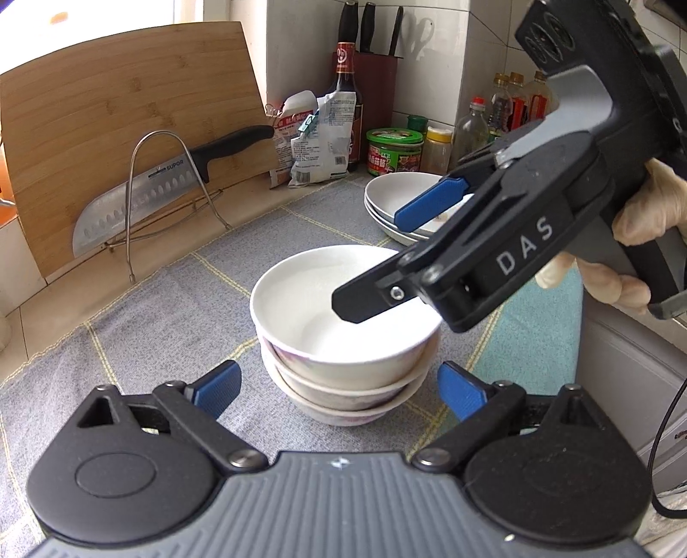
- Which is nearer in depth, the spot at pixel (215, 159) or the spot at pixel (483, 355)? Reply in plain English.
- The spot at pixel (483, 355) is closer.
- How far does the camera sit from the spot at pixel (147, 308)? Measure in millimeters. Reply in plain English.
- About 275 mm from the camera.
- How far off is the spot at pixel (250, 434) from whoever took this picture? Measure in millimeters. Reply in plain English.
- Depth: 195 mm.
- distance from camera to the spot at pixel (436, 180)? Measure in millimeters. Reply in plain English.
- 449 mm.
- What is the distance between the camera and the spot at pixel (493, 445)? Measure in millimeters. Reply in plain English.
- Depth: 60 mm.
